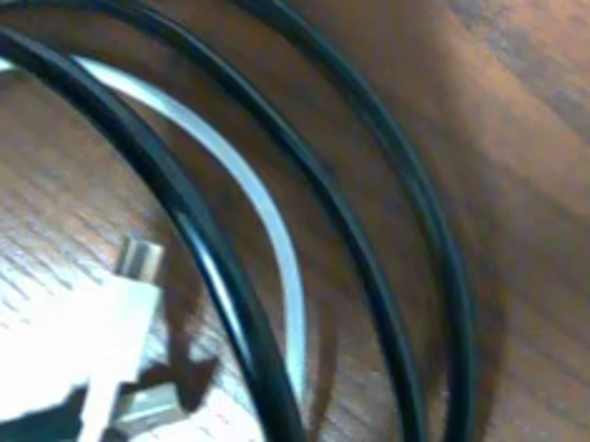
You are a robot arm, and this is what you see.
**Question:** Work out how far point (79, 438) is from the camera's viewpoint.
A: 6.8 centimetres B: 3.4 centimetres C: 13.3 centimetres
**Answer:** C

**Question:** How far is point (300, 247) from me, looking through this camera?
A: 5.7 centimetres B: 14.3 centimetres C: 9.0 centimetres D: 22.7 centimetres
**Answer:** B

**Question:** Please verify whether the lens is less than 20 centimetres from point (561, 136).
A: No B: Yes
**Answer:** B

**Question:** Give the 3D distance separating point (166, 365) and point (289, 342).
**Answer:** 2.4 centimetres

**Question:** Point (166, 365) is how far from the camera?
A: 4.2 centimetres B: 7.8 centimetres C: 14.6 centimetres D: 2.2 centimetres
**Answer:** C

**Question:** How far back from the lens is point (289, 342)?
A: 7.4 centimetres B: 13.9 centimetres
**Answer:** B

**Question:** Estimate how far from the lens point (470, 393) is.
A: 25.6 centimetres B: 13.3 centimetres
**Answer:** B

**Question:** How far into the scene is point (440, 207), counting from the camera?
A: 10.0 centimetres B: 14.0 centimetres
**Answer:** B

